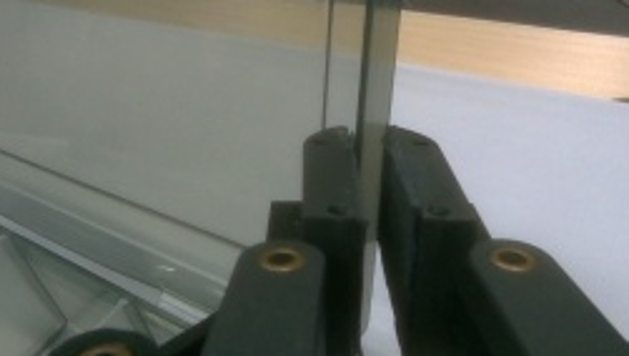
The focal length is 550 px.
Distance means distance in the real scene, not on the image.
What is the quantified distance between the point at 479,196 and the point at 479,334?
0.129 meters

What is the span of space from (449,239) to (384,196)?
0.020m

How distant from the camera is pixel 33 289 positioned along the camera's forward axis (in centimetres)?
15.7

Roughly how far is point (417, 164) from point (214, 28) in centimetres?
6.1

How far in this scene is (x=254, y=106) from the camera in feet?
0.415

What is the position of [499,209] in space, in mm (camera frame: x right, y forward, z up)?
(63, 187, -10)

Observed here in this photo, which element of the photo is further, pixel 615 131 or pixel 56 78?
pixel 615 131

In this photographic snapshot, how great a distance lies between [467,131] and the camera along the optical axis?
0.722 feet

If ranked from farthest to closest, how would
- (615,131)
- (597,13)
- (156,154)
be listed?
(597,13) → (615,131) → (156,154)

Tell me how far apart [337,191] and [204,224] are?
0.248 ft

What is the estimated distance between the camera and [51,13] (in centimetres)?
15.2

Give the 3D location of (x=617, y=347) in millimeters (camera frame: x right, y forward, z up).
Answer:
(31, 56, -17)

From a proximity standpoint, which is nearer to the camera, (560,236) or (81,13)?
(81,13)

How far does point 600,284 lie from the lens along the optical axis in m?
0.160

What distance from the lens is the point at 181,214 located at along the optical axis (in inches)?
5.91

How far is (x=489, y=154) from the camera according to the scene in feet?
0.684

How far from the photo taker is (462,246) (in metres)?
0.076

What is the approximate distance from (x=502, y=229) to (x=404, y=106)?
7.9cm

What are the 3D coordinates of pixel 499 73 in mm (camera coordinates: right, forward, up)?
(98, 286, 55)

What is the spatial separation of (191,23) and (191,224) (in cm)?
5.5

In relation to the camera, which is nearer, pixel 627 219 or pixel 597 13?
pixel 627 219

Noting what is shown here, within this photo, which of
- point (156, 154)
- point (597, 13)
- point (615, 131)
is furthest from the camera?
point (597, 13)

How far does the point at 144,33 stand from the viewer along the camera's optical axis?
0.137 meters
